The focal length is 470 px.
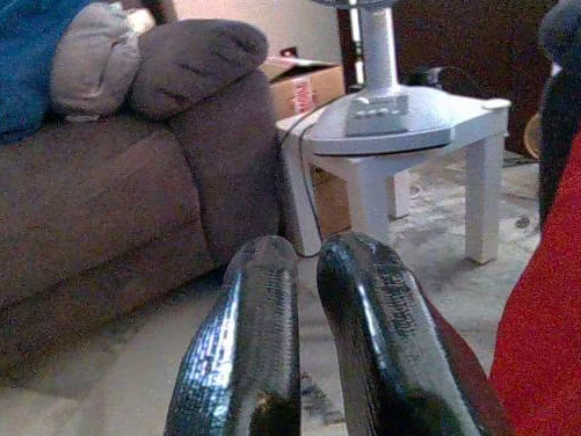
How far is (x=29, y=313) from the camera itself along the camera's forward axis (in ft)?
2.652

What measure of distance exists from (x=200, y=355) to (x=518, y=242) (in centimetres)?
108.2

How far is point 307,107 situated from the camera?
3.499 feet

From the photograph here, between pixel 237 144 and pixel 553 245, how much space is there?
614 millimetres

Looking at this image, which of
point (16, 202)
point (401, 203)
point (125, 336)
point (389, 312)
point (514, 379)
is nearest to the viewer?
point (389, 312)

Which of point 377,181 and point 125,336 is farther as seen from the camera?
point 125,336

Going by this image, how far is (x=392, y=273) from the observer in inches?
2.93

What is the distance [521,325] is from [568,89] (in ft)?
0.880

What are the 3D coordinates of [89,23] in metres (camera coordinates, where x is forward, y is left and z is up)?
(0.845, 0.367, 0.355)

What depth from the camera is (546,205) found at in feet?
2.012

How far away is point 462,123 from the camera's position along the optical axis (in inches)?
32.53

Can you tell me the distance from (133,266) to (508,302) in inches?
25.90

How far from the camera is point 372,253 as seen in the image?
0.081 meters

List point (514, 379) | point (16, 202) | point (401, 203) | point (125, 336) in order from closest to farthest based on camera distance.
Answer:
point (514, 379)
point (16, 202)
point (125, 336)
point (401, 203)

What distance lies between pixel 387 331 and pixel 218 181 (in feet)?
2.875

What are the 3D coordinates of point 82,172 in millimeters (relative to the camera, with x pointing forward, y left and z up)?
(786, 353, 78)

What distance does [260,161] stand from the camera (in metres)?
0.959

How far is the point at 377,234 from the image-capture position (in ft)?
2.710

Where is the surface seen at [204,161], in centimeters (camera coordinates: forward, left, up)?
(89.3, 16.5, 10.7)

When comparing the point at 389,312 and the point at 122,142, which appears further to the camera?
the point at 122,142

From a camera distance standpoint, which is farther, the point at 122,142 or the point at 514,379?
the point at 122,142

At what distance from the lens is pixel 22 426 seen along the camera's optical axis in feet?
2.622

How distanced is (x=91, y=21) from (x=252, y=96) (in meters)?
0.323
